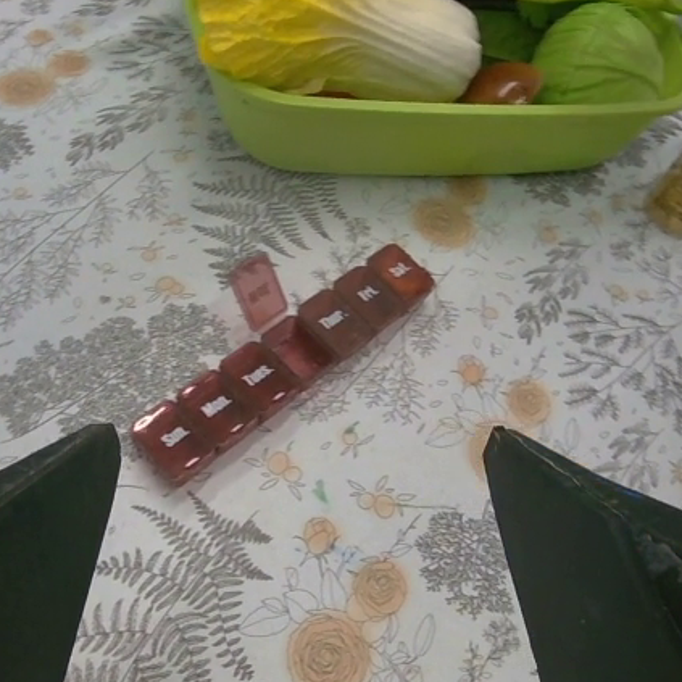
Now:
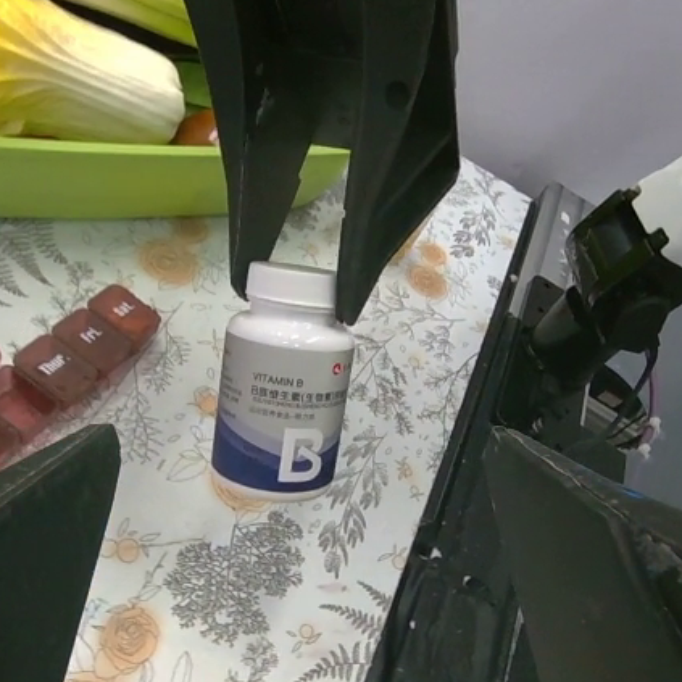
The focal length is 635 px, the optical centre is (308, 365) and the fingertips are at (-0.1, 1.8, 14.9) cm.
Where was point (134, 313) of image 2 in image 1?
[409, 274]
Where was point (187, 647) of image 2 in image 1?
[432, 610]
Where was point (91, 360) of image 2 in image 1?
[366, 318]
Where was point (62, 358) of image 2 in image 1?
[340, 314]
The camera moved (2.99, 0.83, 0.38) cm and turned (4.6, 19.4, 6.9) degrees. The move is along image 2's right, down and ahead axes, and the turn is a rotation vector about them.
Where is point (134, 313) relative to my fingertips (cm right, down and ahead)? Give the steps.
Match in image 1: (409, 274)
Lens distortion: small
Corrected for the turn = (409, 274) rotated by (-4.6, -19.4, -6.9) degrees = (184, 327)
Parallax in x = 184 - 134 = 50 px
Pixels from centre = 184 - 308 = -124 px
Depth = (focal length * move right - pixels from centre * move ahead) / parallax = (635 * 2.99 - (-124) * 0.38) / 50 = (1898.65 - (-47.12)) / 50 = 1945.77 / 50 = 38.9 cm
Right of the camera = (x - centre x) * depth / focal length = (134 - 308) * 38.9 / 635 = -10.7 cm
Down from the camera = (y - centre y) * depth / focal length = (313 - 365) * 38.9 / 635 = -3.2 cm
Offset = (right, down, depth) - fingertips = (-10.7, -3.2, 38.9) - (-0.1, 1.8, 14.9) = (-10.6, -5.0, 24.0) cm
Is that point where the fingertips would close? no
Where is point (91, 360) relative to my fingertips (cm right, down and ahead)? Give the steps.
Match in image 1: (366, 318)
Lens distortion: small
Corrected for the turn = (366, 318) rotated by (-4.6, -19.4, -6.9) degrees = (145, 375)
Parallax in x = 145 - 91 = 54 px
Pixels from centre = 145 - 308 = -163 px
Depth = (focal length * move right - pixels from centre * move ahead) / parallax = (635 * 2.99 - (-163) * 0.38) / 54 = (1898.65 - (-61.94)) / 54 = 1960.59 / 54 = 36.3 cm
Right of the camera = (x - centre x) * depth / focal length = (91 - 308) * 36.3 / 635 = -12.4 cm
Down from the camera = (y - centre y) * depth / focal length = (360 - 365) * 36.3 / 635 = -0.3 cm
Offset = (right, down, depth) - fingertips = (-12.4, -0.3, 36.3) - (-0.1, 1.8, 14.9) = (-12.3, -2.1, 21.4) cm
Is that point where the fingertips would close? no
